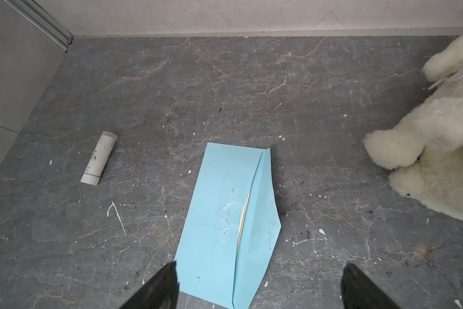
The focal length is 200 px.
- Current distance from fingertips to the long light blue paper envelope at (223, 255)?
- 215 mm
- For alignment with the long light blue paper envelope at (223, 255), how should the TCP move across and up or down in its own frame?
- left by 52 mm / down by 158 mm
